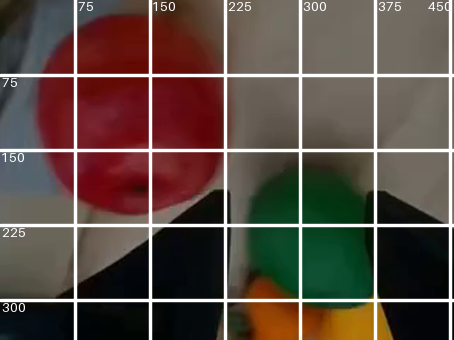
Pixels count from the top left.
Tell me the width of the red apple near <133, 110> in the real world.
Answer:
About 72mm.
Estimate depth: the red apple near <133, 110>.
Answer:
About 163mm.
